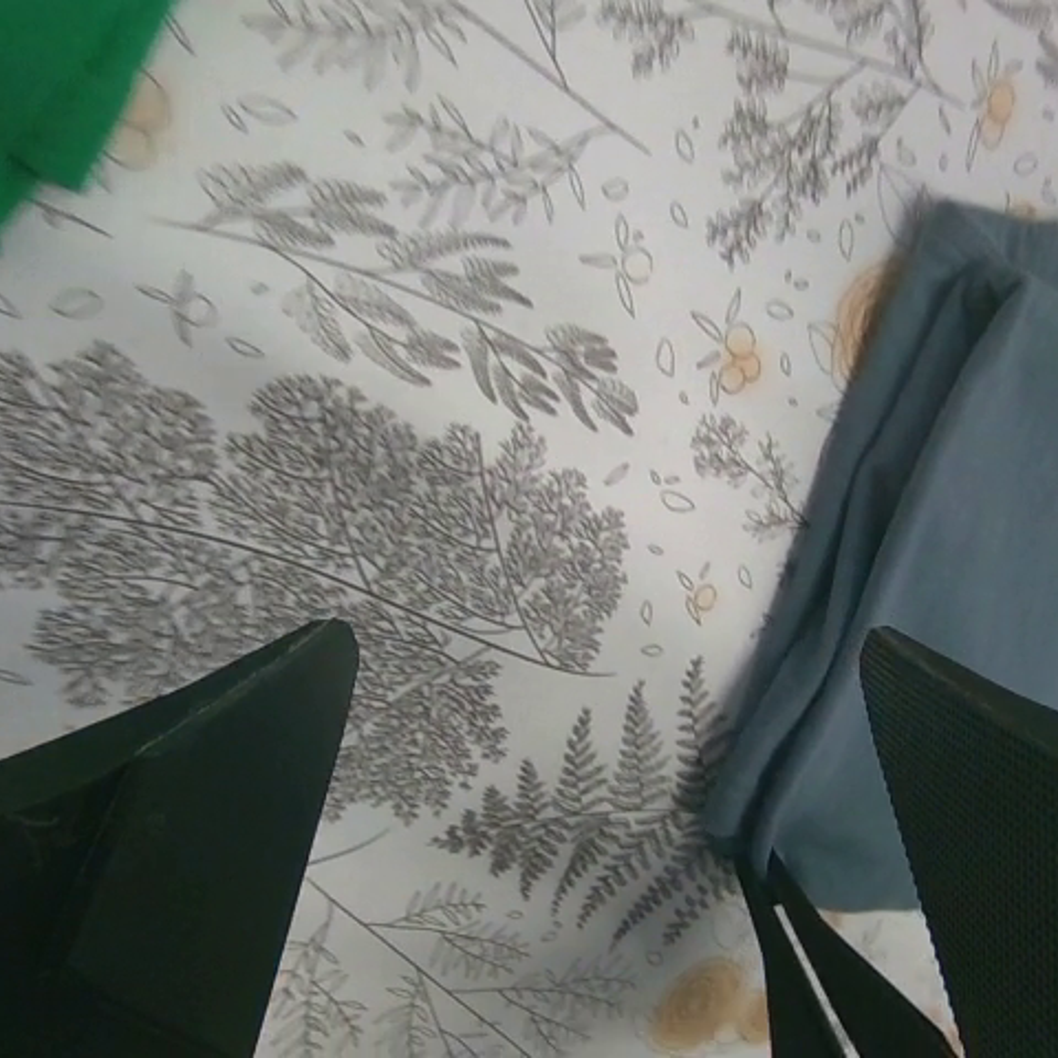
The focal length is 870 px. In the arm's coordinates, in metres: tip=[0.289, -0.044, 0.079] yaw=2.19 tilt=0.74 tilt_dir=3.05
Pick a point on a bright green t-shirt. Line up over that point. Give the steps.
Bright green t-shirt: at (20, 89)
Where the gripper would land: (458, 529)
Error right in the image ≈ -0.070 m
Error up in the image ≈ 0.088 m
Image right, in the arm's axes = (cos(yaw), sin(yaw)) = (cos(2.19), sin(2.19)) = (-0.580, 0.814)
Image up, in the arm's axes = (-sin(yaw), cos(yaw)) = (-0.814, -0.580)
Move = error right × image right + error up × image up = -0.070 × (-0.580, 0.814) + 0.088 × (-0.814, -0.580) = (-0.031, -0.108) m
Goal = tip + move = (0.289, -0.044) + (-0.031, -0.108) = (0.258, -0.152) m
Length of the move = √((-0.031)² + (-0.108)²) = 0.112 m
Lined up already (within 0.02 m)? 0.112 ≥ 0.02, so no
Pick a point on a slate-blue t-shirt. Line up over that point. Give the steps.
Slate-blue t-shirt: at (1045, 530)
Where the gripper would land: (458, 529)
Error right in the image ≈ 0.178 m
Error up in the image ≈ -0.021 m
Image right, in the arm's axes = (cos(yaw), sin(yaw)) = (cos(2.19), sin(2.19)) = (-0.580, 0.814)
Image up, in the arm's axes = (-sin(yaw), cos(yaw)) = (-0.814, -0.580)
Move = error right × image right + error up × image up = 0.178 × (-0.580, 0.814) + (-0.021) × (-0.814, -0.580) = (-0.086, 0.157) m
Goal = tip + move = (0.289, -0.044) + (-0.086, 0.157) = (0.203, 0.113) m
Length of the move = √((-0.086)² + 0.157²) = 0.179 m
Lined up already (within 0.02 m)? 0.179 ≥ 0.02, so no
